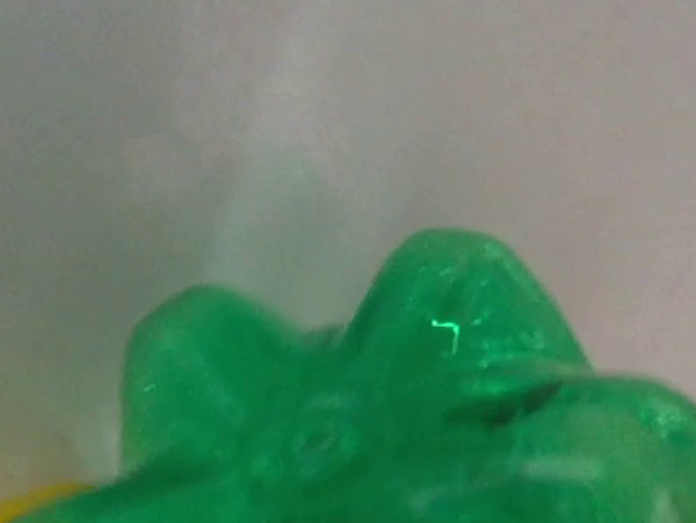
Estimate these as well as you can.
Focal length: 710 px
Operator: I want to know how far the surface at (666, 157) is from the surface at (383, 264). Tell me briefly.
Robot: About 5.5cm, straight-line.
Operator: Camera-to-surface at (383, 264) range? Tell me briefly.
Robot: Close to 10.3cm.
Operator: How far does the surface at (345, 229) lie from the point of view of this shot? Tell me briefly.
Robot: About 10.0cm from the camera.
Operator: What's the depth of the surface at (666, 157) in this frame? Tell me briefly.
Robot: About 11.9cm from the camera.
Operator: If you stretched a string from the surface at (345, 229) straight to the surface at (235, 303), how long would it be? Tell me briefly.
Robot: approx 1.8cm
Operator: distance camera the surface at (639, 220)
Tell me briefly.
Robot: 12.0cm, roughly.
